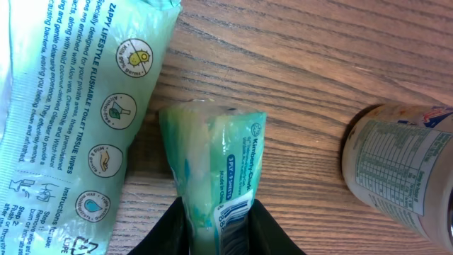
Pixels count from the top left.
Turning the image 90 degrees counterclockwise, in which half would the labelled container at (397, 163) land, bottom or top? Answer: Top
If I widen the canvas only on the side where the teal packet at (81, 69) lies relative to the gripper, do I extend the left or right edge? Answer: Left
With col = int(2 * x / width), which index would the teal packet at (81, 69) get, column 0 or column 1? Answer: Column 0
